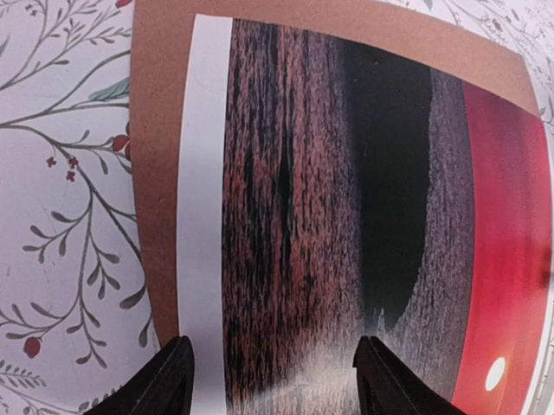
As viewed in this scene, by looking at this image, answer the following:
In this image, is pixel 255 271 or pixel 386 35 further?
pixel 386 35

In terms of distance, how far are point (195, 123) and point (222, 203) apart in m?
0.032

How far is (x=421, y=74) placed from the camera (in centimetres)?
13.6

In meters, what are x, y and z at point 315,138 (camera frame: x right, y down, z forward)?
(0.016, -0.026, 0.115)

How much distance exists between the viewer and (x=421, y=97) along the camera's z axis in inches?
5.25

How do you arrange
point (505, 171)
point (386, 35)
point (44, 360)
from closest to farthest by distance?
1. point (44, 360)
2. point (386, 35)
3. point (505, 171)

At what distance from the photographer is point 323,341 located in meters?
0.111

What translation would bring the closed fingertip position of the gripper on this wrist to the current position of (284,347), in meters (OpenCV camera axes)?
(0.004, 0.005, 0.013)

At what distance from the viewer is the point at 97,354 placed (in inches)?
3.48

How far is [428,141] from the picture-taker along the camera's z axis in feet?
0.433

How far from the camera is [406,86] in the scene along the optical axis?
13.1cm

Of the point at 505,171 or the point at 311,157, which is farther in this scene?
the point at 505,171

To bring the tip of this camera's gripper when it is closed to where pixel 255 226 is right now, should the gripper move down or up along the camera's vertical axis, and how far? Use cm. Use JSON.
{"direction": "up", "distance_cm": 4.3}

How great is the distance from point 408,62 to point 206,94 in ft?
0.348

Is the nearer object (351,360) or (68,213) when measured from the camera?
(68,213)

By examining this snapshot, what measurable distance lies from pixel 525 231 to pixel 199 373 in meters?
0.220

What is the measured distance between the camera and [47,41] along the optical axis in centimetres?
8.8

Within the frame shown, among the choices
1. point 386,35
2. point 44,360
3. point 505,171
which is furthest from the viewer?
point 505,171

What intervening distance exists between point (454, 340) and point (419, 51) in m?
0.163

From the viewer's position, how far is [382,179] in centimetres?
12.2

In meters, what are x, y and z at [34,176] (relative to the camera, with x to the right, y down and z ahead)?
(-0.091, -0.010, 0.086)

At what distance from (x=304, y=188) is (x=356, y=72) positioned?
62 mm

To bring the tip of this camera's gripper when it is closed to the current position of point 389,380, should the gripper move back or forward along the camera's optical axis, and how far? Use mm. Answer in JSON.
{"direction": "back", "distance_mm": 29}

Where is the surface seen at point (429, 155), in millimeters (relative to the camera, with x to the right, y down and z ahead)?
(77, -24, 132)

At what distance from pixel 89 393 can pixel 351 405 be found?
0.376 feet

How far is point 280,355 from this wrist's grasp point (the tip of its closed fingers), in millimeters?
15

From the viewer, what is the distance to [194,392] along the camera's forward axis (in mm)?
96
